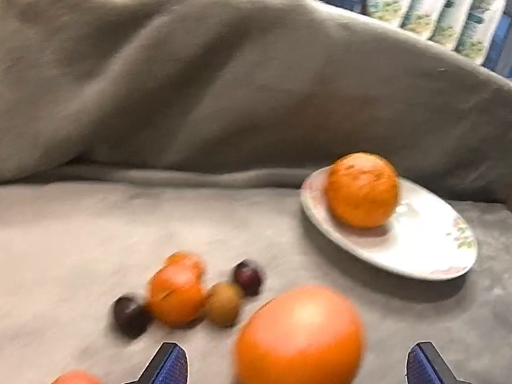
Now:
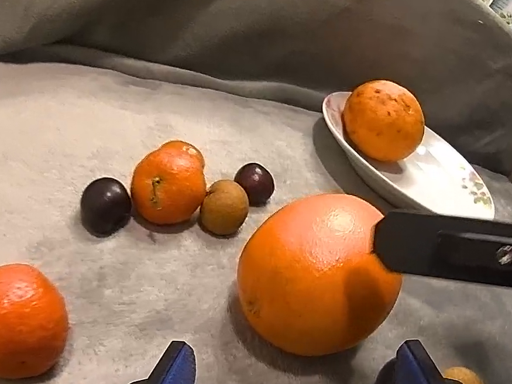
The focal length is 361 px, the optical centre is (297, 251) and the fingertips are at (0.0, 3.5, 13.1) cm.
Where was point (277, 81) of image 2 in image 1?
[264, 167]
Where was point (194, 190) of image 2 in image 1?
[196, 298]
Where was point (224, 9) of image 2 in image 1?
[203, 115]
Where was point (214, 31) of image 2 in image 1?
[199, 135]
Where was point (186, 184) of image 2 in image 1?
[189, 294]
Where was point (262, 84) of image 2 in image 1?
[251, 173]
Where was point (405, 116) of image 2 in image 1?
[378, 185]
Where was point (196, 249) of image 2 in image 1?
[205, 341]
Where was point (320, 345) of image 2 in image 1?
out of view
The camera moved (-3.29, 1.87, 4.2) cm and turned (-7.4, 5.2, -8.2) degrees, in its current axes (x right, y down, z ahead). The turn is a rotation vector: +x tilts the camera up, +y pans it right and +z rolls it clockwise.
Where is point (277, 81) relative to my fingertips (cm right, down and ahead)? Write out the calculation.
Same point in image 1: (264, 167)
Lens distortion: large, but it mostly cancels out here
Without the rotation = (264, 167) rotated by (7.4, -5.2, 8.2) degrees = (245, 108)
Shift in x = 245 - 277 = -32 px
Pixels from centre = 245 - 297 = -52 px
Depth = (focal length * move right - pixels from centre * move ahead) / shift = (361 * (-3.29) - (-52) * 4.2) / (-32) = (-1187.69 - (-218.4)) / (-32) = -969.29 / (-32) = 30.3 cm
Right of the camera: about -1.8 cm
Down from the camera: about -15.6 cm
From the fingertips = (right, down, depth) - fingertips = (-1.8, -15.6, 30.3) - (0.0, 3.5, 13.1) = (-1.8, -19.1, 17.2) cm
Would closing now pinch that exact spot? no
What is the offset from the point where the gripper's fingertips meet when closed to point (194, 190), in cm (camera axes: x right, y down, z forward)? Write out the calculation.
Same point in image 1: (196, 298)
Lens distortion: too large to triangulate
Depth by eye: about 16.0 cm
Right of the camera: about -4.8 cm
Down from the camera: about -2.8 cm
From the fingertips = (right, down, depth) - fingertips = (-4.8, -2.8, 16.0) - (0.0, 3.5, 13.1) = (-4.8, -6.3, 2.9) cm
Would closing now pinch that exact spot? no
